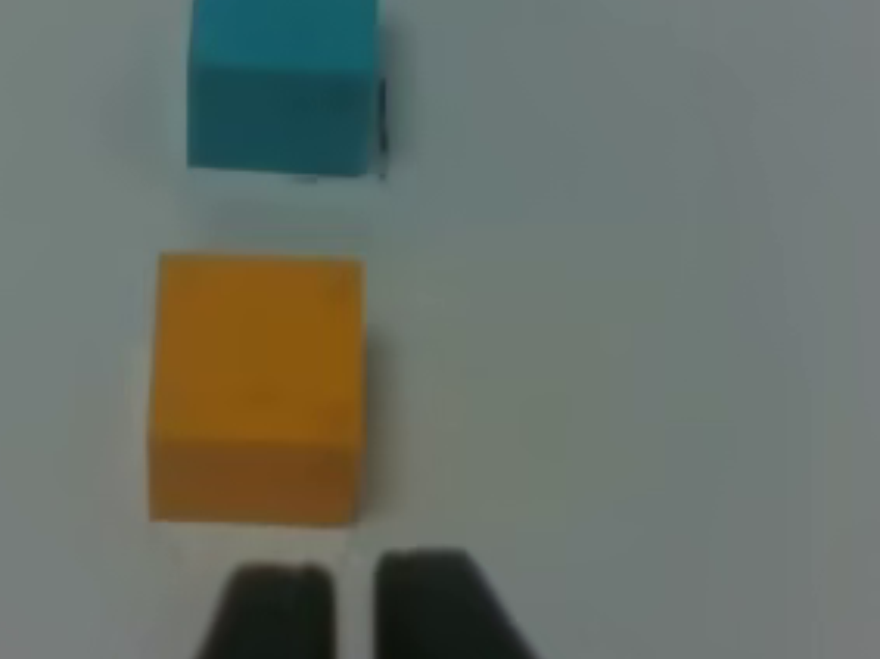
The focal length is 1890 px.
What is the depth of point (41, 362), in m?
0.40
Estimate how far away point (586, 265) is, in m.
0.42
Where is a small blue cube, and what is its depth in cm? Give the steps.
Position in the image: (284, 10)
Edge pixels: (189, 44), (379, 56)
Size in pixels = √((379 - 189)² + (56 - 44)²) = 190 px
Physical size ≈ 4.1 cm
Distance = focal length × physical size / size in pixels = 1890 × 4.1 / 190 = 40.8 cm
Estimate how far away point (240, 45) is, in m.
0.40
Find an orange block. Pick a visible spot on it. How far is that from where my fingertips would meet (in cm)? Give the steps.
Where the fingertips would meet: pixel (313, 650), depth ≈ 12.0 cm
Orange block: pixel (256, 368), depth ≈ 35.9 cm
Ahead = object depth - fingertip depth = 35.9 - 12.0 = 23.9 cm
Right of the fingertips ≈ -0.6 cm
Down from the fingertips ≈ 0.6 cm
Straight-line distance = √(ahead² + right² + down²) = √(23.9² + (-0.6)² + 0.6²) = 23.9 cm
